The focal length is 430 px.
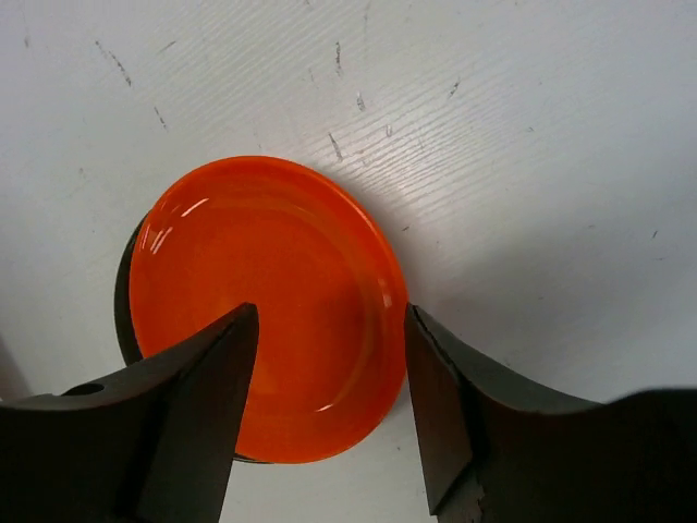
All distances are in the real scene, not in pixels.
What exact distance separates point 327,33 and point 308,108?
37 millimetres

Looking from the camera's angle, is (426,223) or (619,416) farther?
(426,223)

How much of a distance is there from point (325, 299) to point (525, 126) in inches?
4.90

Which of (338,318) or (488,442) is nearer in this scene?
(488,442)

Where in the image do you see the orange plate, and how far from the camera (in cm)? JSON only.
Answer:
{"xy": [273, 272], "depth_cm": 21.8}

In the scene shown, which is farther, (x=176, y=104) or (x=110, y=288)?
(x=110, y=288)

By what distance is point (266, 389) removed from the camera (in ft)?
0.743

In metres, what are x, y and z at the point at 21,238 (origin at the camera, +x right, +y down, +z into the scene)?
(-0.213, -0.019, 0.274)

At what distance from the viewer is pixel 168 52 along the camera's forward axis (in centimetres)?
23.3

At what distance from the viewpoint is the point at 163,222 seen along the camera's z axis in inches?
8.43

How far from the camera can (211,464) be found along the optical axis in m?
0.100

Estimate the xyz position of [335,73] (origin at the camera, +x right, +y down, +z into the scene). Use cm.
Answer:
(-0.6, -9.8, 21.3)

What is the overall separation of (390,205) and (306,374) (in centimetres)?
9.7

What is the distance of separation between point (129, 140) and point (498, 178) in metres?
0.206

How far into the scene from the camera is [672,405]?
3.4 cm

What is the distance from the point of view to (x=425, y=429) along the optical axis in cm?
11.4

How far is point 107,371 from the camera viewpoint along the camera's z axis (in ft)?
0.891

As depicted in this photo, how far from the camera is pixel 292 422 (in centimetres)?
22.1
